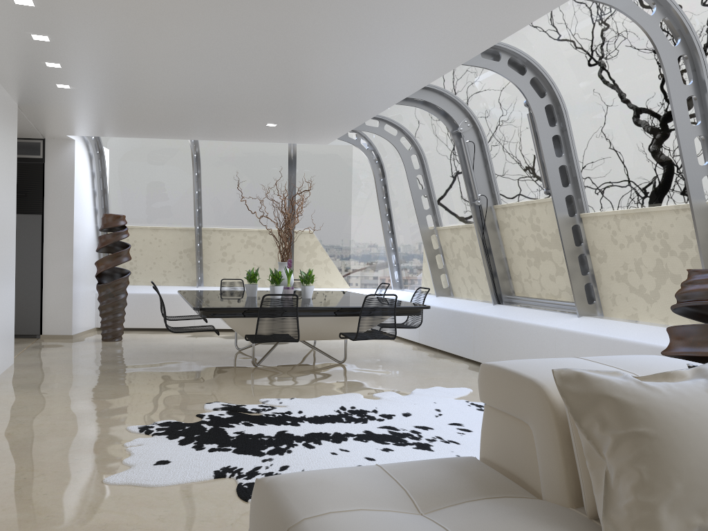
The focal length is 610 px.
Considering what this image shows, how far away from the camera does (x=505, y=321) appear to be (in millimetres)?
6765

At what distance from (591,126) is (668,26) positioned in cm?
125

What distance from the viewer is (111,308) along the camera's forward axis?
8693 millimetres

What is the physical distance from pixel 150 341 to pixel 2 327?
2.65 m

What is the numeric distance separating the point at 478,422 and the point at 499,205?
3196mm

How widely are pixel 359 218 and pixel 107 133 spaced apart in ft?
13.7

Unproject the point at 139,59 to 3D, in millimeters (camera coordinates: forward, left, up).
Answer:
(5198, 1820, 1744)

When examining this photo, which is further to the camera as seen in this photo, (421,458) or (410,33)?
(410,33)

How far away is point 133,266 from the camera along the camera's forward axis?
10.3 metres

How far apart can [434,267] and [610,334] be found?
3.82m

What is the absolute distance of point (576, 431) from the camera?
6.34 ft

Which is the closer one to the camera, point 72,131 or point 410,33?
point 410,33

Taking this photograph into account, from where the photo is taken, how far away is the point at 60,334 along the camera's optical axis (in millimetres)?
8939

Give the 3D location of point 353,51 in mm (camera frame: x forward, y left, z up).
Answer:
(4883, 3, 1704)

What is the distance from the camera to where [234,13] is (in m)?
4.17

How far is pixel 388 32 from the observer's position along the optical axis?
4467mm

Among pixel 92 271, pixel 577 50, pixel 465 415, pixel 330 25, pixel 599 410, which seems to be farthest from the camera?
pixel 92 271

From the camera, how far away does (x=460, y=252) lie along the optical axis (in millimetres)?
8412

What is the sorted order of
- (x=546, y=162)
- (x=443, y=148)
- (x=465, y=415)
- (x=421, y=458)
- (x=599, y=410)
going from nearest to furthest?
(x=599, y=410) < (x=421, y=458) < (x=465, y=415) < (x=546, y=162) < (x=443, y=148)

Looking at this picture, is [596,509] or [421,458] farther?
[421,458]

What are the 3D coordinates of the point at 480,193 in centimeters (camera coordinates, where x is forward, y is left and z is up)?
(729, -150, 85)

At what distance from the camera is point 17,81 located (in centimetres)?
595

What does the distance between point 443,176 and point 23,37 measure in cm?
530
